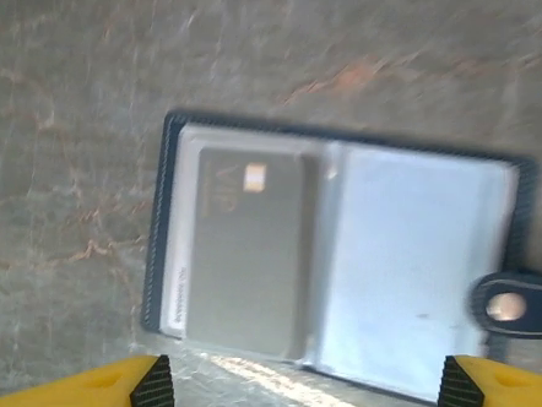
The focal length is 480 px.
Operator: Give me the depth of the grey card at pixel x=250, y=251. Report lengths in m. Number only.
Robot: 0.205
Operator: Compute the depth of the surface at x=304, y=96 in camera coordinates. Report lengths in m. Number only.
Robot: 0.204
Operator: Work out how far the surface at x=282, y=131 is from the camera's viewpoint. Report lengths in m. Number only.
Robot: 0.208
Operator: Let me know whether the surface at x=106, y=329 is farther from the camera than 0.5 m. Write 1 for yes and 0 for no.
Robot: 0
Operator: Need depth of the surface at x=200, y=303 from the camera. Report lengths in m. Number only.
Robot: 0.214
